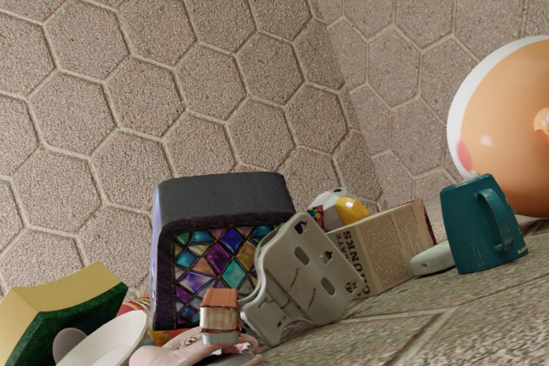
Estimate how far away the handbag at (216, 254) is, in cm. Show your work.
Edges: (195, 175), (195, 326)
Actual size ≈ 19.5 cm
Apparent size = 326 - 175 = 151 px
Focal length ≈ 780 px
Depth = focal length * actual size / apparent size = 780 * 19.5 / 151 = 100.7 cm
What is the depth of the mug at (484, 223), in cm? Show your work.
Edges: (466, 180), (495, 267)
Actual size ≈ 10.7 cm
Apparent size = sqrt((495 - 466)^2 + (267 - 180)^2) = 92 px
Depth = focal length * actual size / apparent size = 780 * 10.7 / 92 = 90.7 cm
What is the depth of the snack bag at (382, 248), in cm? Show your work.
Edges: (331, 240), (424, 204)
Actual size ≈ 13.9 cm
Apparent size = sqrt((424 - 331)^2 + (240 - 204)^2) = 100 px
Depth = focal length * actual size / apparent size = 780 * 13.9 / 100 = 108.4 cm
